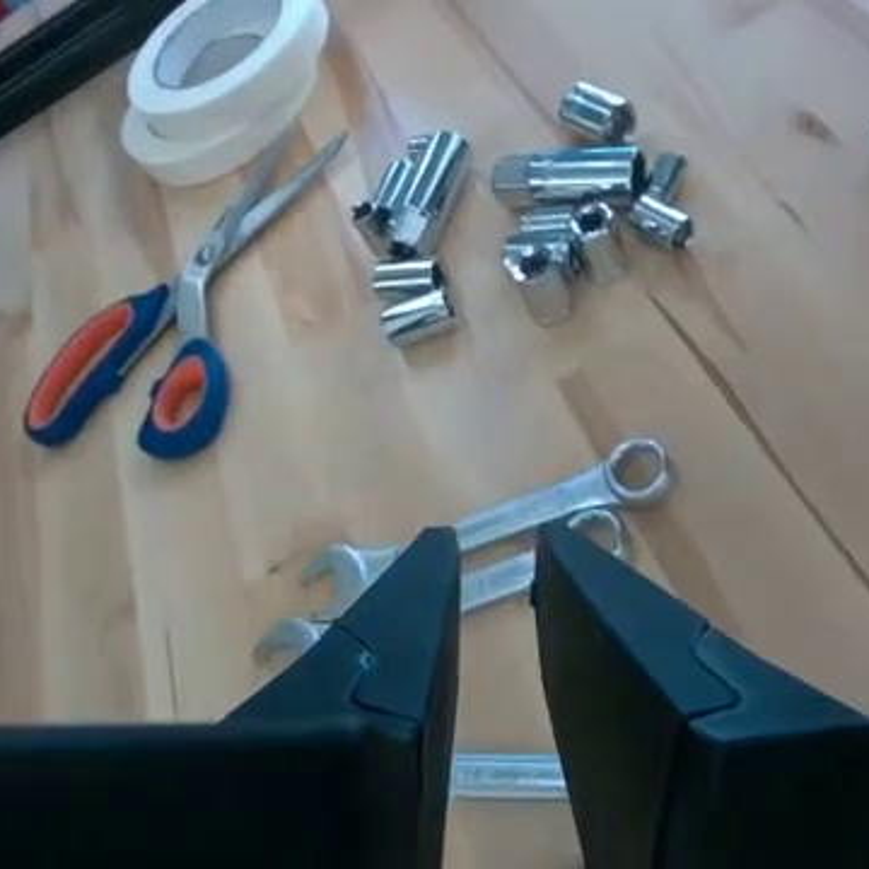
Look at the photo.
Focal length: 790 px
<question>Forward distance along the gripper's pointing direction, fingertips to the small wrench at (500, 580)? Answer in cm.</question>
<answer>11.6 centimeters.</answer>
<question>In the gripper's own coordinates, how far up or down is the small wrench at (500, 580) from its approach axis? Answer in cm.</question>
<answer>7.4 centimeters down.</answer>
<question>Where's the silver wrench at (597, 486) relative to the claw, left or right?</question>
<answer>Right.</answer>
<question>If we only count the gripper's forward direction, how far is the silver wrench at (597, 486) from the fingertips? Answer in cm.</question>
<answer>12.9 centimeters.</answer>
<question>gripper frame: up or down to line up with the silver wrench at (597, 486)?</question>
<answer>Down.</answer>
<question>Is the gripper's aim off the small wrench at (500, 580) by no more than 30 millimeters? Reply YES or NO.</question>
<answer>NO.</answer>
